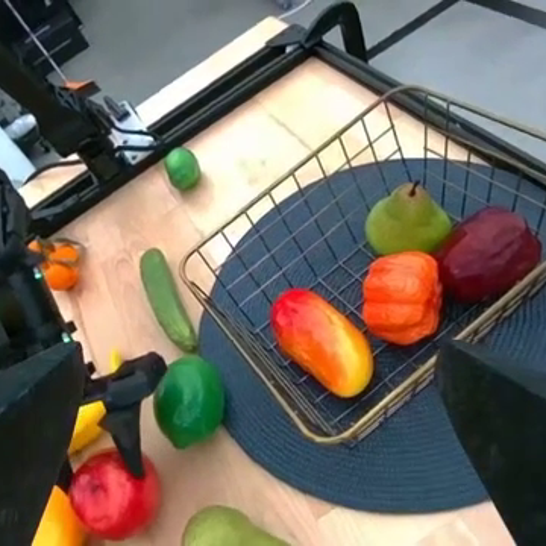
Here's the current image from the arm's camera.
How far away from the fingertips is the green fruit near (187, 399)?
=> About 34.9 cm
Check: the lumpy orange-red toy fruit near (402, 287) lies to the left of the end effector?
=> Nope
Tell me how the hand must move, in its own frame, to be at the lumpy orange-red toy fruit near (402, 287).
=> 14.4 cm right; 9.3 cm down; 27.3 cm forward
